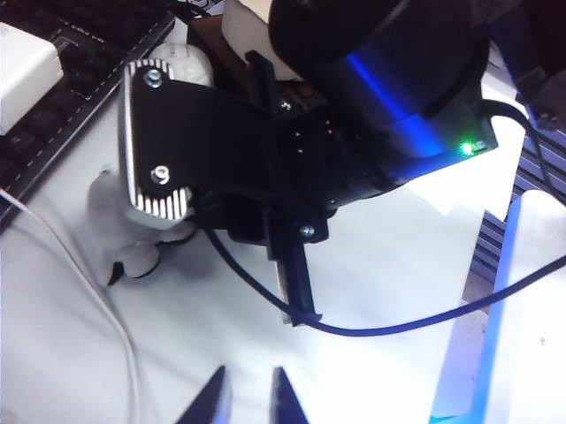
Question: What's the left-right separation from the fingertips to the keyboard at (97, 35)?
Answer: 16.1 centimetres left

Question: distance from camera to the keyboard?
Answer: about 35.0 centimetres

Question: Up or down from the gripper's aim in the wrist cam: how far to the keyboard?
Answer: 4.4 centimetres up

